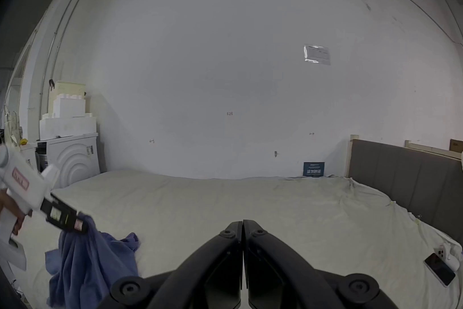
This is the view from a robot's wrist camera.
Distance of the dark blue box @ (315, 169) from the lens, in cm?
118.1
